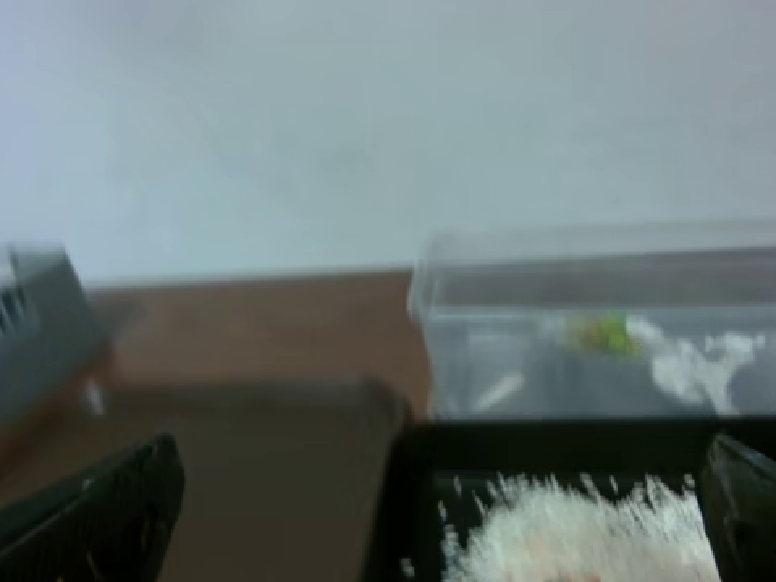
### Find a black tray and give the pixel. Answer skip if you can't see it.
column 569, row 445

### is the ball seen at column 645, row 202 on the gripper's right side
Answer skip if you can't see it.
skip

